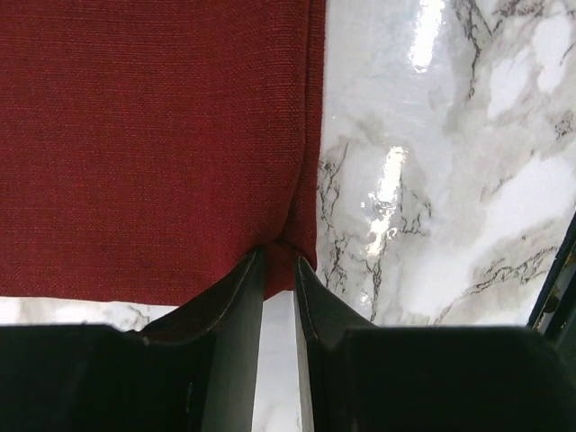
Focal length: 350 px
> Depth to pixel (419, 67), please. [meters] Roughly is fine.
0.14 meters
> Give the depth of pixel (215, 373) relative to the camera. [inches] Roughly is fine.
3 inches
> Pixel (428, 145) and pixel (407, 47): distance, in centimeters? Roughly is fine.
4 centimeters
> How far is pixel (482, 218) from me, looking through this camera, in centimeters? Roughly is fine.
16 centimeters
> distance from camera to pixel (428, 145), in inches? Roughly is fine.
6 inches
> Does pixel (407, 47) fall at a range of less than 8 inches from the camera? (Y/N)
Y
